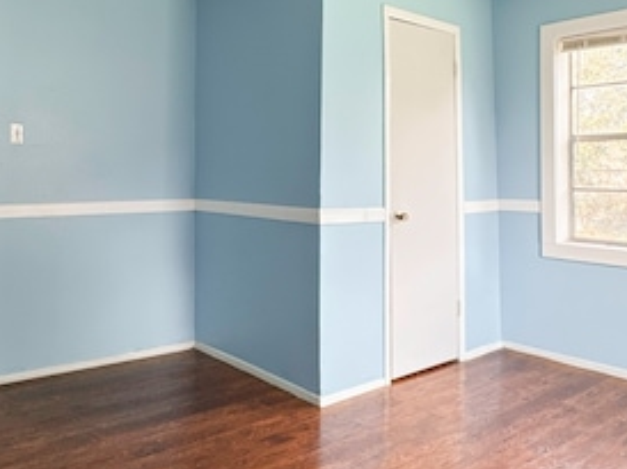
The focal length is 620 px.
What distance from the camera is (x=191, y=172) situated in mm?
4078

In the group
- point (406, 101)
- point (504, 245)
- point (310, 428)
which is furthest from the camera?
point (504, 245)

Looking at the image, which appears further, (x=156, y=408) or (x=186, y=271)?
(x=186, y=271)

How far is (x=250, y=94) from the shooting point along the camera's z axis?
3.57 m

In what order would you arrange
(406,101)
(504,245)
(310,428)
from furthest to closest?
1. (504,245)
2. (406,101)
3. (310,428)

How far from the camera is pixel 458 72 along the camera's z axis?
3858 mm

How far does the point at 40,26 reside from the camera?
3.39 meters

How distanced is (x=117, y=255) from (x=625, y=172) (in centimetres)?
307

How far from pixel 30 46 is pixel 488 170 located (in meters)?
2.94

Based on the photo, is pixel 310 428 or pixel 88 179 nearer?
pixel 310 428

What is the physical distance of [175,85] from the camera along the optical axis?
3.94 meters

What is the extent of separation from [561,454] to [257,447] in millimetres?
1281

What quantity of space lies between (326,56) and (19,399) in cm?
237

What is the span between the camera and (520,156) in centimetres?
407

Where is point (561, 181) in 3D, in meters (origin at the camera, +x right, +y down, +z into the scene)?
(1.54, -0.35, 3.92)

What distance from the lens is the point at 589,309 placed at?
3.82 metres

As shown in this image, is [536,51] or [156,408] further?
[536,51]

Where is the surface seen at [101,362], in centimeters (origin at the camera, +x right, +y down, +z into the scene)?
(-129, 75, 376)

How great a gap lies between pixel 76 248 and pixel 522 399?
8.59 ft

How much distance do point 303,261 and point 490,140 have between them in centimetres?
169

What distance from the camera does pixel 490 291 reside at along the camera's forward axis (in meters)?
4.21

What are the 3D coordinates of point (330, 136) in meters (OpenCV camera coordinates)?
(0.08, -0.52, 3.17)

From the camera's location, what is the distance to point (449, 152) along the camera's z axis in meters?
3.85
